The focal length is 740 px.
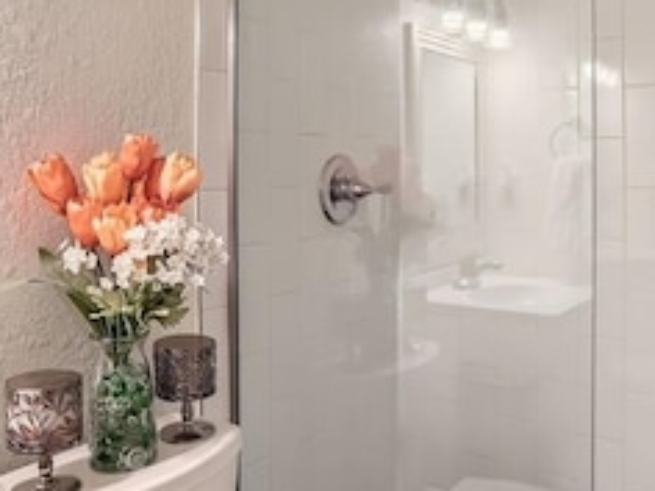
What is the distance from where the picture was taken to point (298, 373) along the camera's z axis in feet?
6.39

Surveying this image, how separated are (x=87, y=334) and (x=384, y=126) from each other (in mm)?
810

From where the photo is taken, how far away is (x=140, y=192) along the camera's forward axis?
1.31 metres

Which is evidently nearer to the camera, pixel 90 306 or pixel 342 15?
pixel 90 306

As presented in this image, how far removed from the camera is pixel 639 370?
2115mm

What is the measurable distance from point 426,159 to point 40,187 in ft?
2.84

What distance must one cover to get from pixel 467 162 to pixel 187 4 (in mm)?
751

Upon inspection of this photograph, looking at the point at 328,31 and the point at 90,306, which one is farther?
the point at 328,31

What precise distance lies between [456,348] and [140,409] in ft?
2.73

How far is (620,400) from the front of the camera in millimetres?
2151

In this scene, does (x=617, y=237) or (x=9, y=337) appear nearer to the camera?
(x=9, y=337)

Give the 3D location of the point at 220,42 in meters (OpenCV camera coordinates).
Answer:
(-0.26, -0.50, 1.77)

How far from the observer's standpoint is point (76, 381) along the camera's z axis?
4.00 feet

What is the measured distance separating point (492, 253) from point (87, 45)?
3.25 ft

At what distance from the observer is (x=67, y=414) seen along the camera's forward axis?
1.20m

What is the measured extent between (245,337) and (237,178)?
15.5 inches

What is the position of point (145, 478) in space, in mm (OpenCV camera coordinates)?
(-291, 361, 1230)

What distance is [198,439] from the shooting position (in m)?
1.38

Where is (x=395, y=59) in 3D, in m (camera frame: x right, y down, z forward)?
(0.16, -0.45, 1.72)

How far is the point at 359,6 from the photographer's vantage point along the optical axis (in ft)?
5.74

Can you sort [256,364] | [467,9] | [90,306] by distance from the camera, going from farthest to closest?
[256,364] > [467,9] > [90,306]

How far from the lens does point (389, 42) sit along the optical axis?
172 centimetres

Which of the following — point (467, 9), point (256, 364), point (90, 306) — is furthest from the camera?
point (256, 364)
